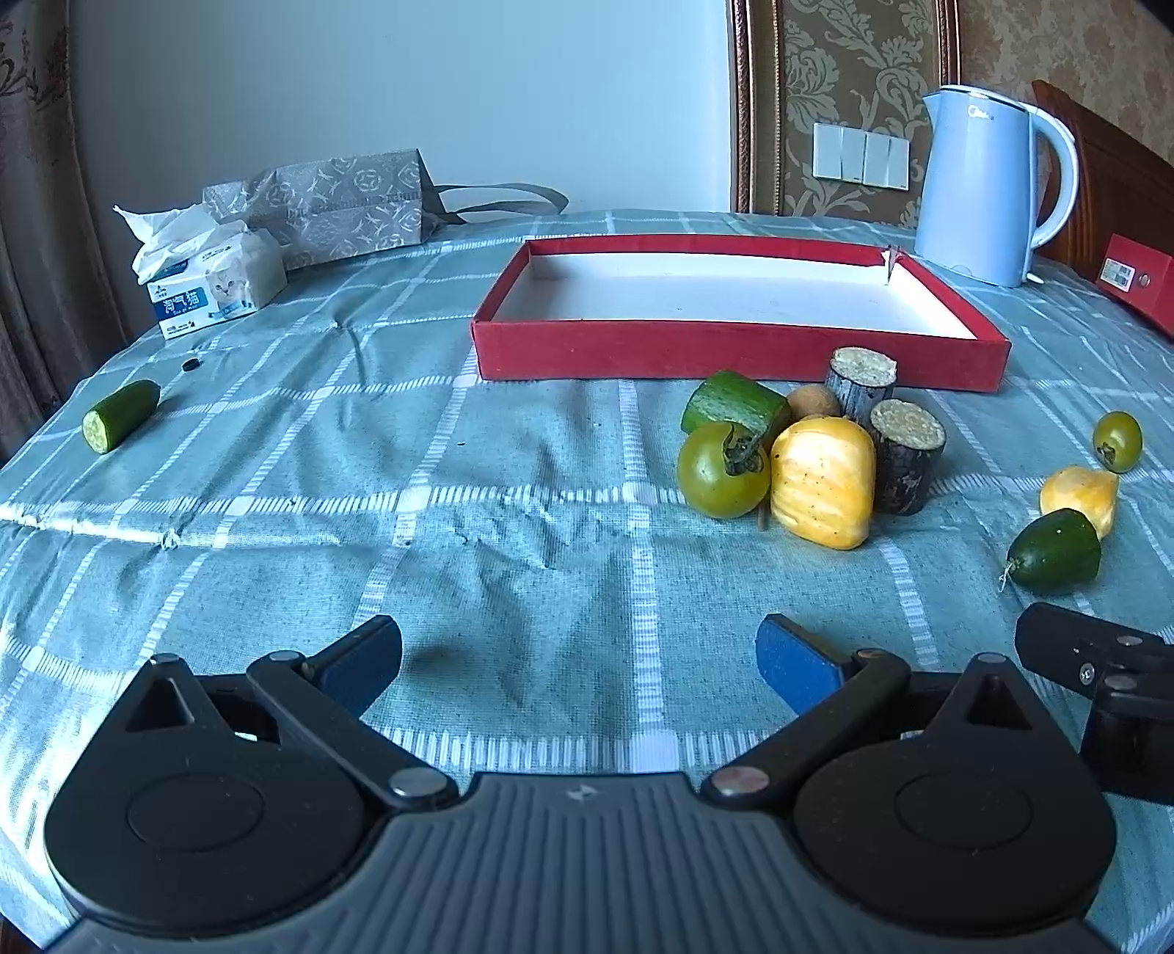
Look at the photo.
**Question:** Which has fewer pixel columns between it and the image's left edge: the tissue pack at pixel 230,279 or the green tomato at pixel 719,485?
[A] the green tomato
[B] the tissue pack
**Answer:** [B] the tissue pack

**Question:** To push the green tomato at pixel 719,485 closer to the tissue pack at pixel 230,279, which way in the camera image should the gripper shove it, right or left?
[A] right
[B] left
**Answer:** [B] left

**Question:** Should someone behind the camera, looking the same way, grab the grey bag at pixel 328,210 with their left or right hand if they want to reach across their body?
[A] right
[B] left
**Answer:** [A] right

